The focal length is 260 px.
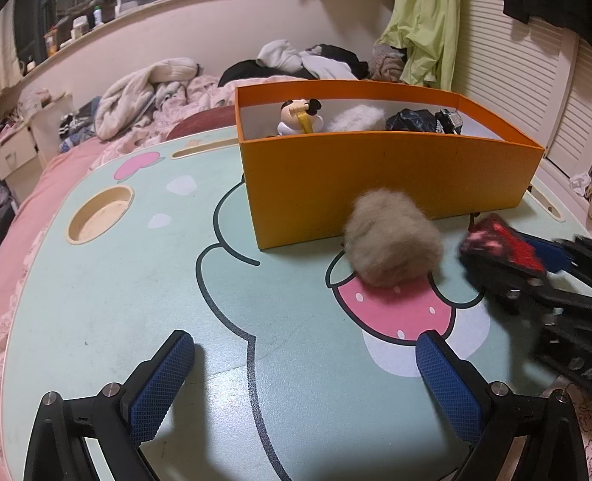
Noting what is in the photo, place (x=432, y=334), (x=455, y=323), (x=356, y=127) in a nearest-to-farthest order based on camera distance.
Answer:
(x=432, y=334) < (x=455, y=323) < (x=356, y=127)

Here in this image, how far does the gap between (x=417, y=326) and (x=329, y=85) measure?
20.1 centimetres

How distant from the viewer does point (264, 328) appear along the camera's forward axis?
12.0 cm

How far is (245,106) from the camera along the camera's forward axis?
197mm

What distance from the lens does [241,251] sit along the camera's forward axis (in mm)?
155

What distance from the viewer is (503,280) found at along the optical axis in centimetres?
9.9

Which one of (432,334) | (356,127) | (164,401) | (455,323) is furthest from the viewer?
(356,127)

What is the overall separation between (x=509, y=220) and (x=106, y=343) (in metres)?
0.308

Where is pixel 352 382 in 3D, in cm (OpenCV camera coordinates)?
(2.4, 6.1, 9.9)

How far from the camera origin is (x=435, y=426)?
80 mm

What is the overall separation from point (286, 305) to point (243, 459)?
0.254 feet

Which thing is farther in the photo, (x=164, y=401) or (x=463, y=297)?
(x=463, y=297)

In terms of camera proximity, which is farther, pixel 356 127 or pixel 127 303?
pixel 356 127

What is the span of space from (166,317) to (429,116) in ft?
0.818

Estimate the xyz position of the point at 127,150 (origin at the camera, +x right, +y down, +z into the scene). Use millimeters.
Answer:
(-362, -199, 456)

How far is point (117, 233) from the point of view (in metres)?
0.173

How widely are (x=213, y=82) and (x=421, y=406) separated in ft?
4.106

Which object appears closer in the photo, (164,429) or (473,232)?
(164,429)

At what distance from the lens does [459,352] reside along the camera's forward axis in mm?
103

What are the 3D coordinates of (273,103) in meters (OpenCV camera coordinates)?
(-0.020, -0.117, 0.200)

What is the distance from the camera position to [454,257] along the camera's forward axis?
0.479ft

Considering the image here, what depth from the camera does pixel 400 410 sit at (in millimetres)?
88

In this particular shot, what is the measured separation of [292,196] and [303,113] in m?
0.084
